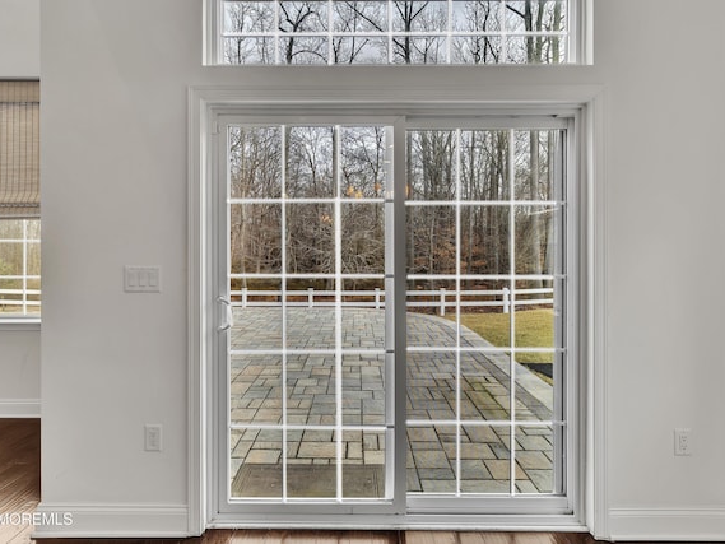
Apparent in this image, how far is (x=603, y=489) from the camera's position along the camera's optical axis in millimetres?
2073

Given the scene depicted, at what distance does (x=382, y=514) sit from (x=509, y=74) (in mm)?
2027

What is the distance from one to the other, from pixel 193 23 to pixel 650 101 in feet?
6.56

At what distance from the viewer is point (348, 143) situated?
217cm

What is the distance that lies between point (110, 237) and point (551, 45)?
2.17 metres

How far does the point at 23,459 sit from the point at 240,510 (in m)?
1.54

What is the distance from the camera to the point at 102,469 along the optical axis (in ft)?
6.74

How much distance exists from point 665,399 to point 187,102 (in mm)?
2432

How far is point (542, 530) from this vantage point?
2144 mm

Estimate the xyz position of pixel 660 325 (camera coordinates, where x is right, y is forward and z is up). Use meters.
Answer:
(1.29, 2.08, -0.23)

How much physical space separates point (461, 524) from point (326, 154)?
5.86 ft

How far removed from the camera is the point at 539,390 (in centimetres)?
223

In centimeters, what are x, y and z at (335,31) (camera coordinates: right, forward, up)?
(-13, 221, 112)

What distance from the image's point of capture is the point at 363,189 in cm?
217

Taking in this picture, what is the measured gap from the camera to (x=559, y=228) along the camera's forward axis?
221cm

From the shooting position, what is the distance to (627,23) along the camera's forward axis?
2.05m

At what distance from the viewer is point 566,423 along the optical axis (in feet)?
7.23

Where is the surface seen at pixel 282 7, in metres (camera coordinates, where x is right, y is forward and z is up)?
(-0.38, 2.21, 1.24)
